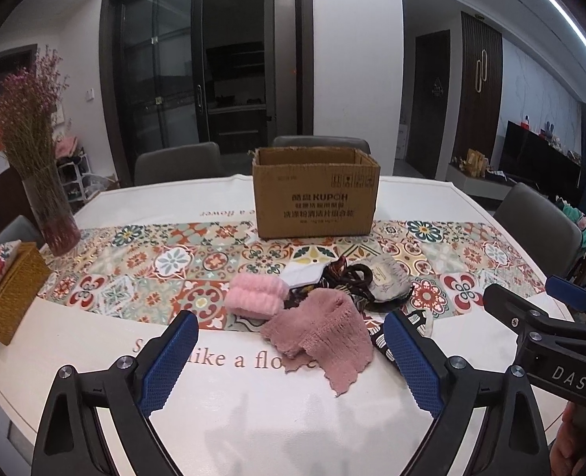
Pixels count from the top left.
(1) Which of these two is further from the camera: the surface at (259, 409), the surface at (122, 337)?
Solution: The surface at (122, 337) is further away.
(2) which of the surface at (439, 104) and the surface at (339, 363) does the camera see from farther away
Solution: That would be the surface at (439, 104).
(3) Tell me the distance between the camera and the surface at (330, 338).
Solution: I'd estimate 257 millimeters.
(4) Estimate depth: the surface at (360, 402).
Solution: Roughly 223 millimeters.
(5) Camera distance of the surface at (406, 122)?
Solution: 3203 millimeters from the camera.
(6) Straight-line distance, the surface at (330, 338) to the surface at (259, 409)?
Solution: Roughly 117 millimeters in a straight line.
